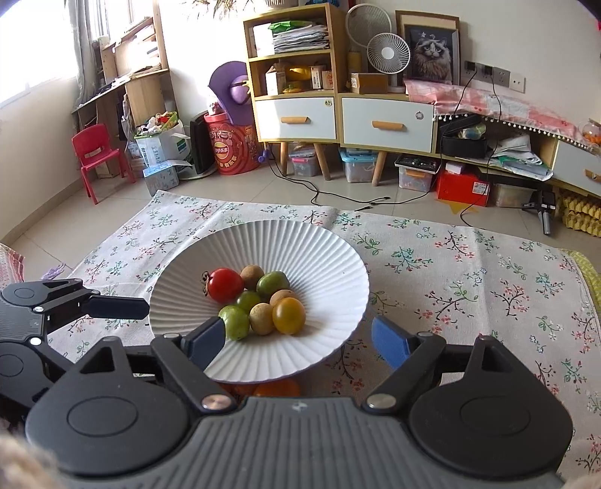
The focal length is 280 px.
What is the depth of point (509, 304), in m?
0.24
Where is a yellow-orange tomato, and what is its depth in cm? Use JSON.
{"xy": [289, 316], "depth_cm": 22.7}
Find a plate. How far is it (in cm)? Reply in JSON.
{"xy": [326, 272], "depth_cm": 28.2}
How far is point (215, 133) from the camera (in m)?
1.30
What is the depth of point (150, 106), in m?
1.48
